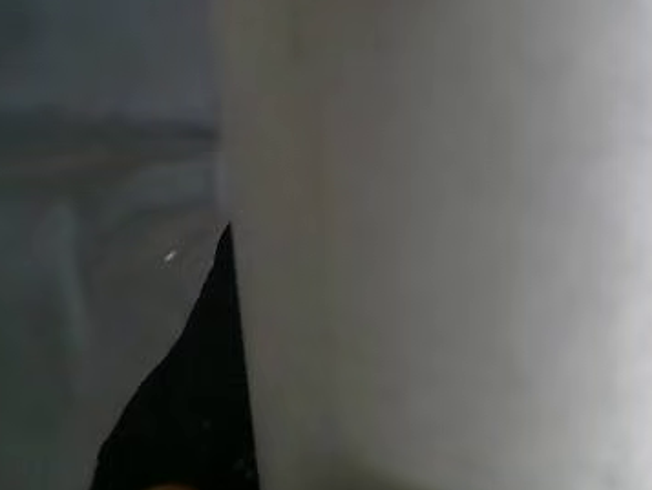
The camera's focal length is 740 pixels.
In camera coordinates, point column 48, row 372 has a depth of 26 centimeters.
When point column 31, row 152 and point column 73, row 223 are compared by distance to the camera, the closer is point column 31, row 152.
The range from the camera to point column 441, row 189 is 5 centimeters.
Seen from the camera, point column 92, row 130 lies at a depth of 23 centimeters.
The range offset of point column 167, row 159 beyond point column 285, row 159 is 23 centimeters.
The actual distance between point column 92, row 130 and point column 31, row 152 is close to 3 centimeters.
